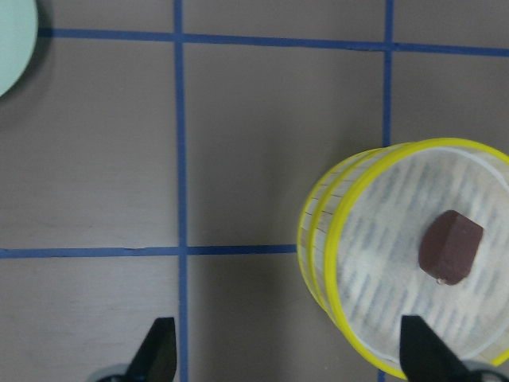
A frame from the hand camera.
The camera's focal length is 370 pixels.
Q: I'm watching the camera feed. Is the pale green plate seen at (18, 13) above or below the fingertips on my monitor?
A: Above.
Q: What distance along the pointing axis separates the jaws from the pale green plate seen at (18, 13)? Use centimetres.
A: 24.6 cm.
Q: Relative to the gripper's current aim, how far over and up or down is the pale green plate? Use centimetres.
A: Left by 26.2 cm and up by 22.0 cm.
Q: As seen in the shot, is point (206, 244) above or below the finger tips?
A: Above.
